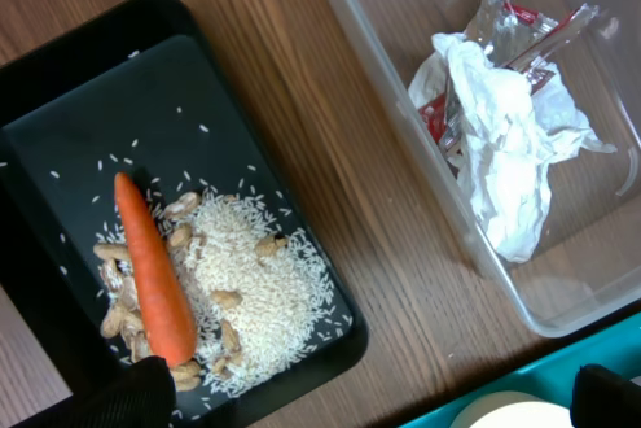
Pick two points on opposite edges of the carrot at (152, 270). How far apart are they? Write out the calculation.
True span ≈ 13.4 cm
Edges: (123, 173), (181, 362)
Span in pixels = sqrt((181 - 123)^2 + (362 - 173)^2) = 198 px
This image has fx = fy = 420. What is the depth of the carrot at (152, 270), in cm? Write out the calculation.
Distance from the camera = focal length * true span / span in pixels = 420 * 13.4 / 198 = 28.4 cm
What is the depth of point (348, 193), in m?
0.31
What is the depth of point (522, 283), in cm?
32.5
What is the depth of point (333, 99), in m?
0.30
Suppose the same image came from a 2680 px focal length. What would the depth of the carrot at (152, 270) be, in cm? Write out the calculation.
Distance from the camera = focal length * true span / span in pixels = 2680 * 13.4 / 198 = 181.4 cm
